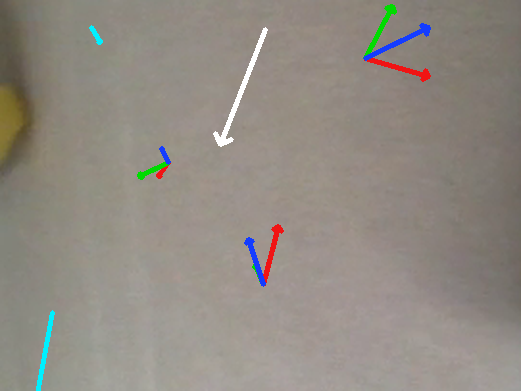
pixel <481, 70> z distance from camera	10.7 centimeters.
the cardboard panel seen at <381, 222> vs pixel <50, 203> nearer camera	The cardboard panel seen at <381, 222>.
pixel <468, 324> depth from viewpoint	11.1 centimeters.
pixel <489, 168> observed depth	10.6 centimeters.
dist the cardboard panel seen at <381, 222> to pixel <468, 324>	2.6 centimeters.
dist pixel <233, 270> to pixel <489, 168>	8.6 centimeters.
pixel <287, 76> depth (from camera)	15.4 centimeters.
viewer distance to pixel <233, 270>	18.0 centimeters.
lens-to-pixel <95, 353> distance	28.6 centimeters.
